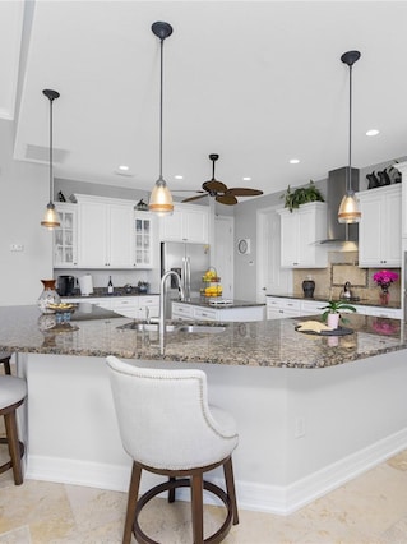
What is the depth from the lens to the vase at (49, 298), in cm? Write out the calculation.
Edge pixels: (49, 278), (49, 312)
Physical span across the line of sight ≈ 26.1 cm
Span in pixels = 312 - 278 = 34 px
Focal length ≈ 370 px
Depth = focal length * physical span / span in pixels = 370 * 26.1 / 34 = 284.0 cm
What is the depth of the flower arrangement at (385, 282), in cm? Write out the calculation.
Edge pixels: (372, 277), (399, 277)
Physical span across the line of sight ≈ 31.6 cm
Span in pixels = 399 - 372 = 27 px
Depth = focal length * physical span / span in pixels = 370 * 31.6 / 27 = 433.0 cm
